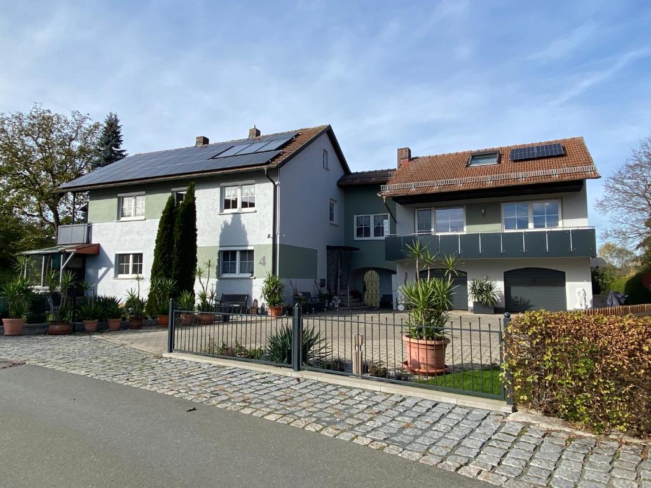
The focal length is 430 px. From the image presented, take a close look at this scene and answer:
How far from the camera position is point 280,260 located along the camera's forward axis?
19.1 metres

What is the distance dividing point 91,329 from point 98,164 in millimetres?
27789

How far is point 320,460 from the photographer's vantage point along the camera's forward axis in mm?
4012

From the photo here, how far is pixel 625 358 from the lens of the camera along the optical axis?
4410 millimetres

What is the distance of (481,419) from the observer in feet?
16.9

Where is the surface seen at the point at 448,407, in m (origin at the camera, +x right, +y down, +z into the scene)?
(1.62, 2.15, 5.63)

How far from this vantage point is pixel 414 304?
7164mm

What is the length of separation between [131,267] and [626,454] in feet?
73.9

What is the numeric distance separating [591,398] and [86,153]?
3825 cm

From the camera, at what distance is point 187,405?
5730mm

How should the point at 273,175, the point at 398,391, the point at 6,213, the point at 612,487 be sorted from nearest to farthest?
the point at 612,487 → the point at 398,391 → the point at 273,175 → the point at 6,213

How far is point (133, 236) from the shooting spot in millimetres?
22453

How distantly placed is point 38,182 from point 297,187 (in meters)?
23.9

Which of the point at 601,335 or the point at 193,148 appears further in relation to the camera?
the point at 193,148

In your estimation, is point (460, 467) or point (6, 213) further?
point (6, 213)

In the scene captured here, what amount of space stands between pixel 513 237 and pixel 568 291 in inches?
131

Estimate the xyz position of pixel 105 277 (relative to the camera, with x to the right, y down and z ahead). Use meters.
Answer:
(-11.79, 1.79, 22.94)

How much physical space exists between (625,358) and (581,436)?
94 cm

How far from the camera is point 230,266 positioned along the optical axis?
2028cm

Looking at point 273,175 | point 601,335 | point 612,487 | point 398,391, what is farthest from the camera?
point 273,175

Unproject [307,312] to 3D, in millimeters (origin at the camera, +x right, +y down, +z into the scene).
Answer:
(-821, 3127, 19422)

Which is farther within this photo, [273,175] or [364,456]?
[273,175]

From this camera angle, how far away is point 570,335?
4.86 metres
